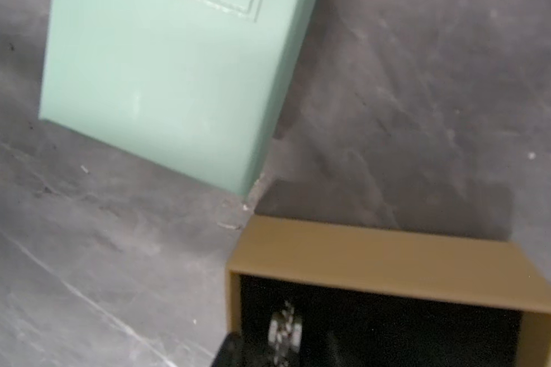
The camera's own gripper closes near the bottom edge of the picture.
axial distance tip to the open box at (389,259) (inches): 0.4
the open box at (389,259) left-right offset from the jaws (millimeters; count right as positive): +29
